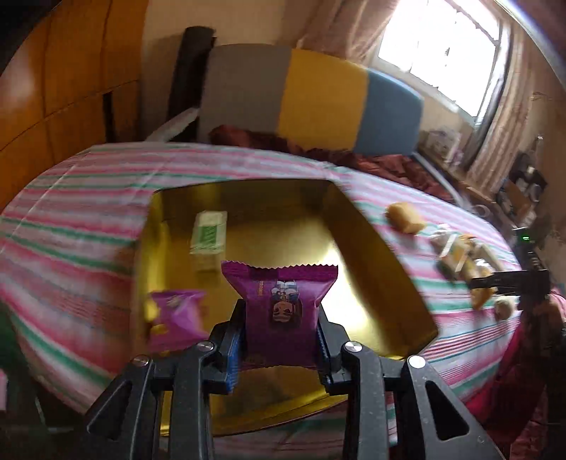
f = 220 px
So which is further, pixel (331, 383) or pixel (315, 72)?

pixel (315, 72)

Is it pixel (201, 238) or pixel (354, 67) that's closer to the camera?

pixel (201, 238)

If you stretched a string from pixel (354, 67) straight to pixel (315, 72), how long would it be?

approximately 20.5 centimetres

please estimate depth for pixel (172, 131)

approximately 61.3 centimetres

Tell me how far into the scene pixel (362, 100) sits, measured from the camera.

approximately 80.6 centimetres

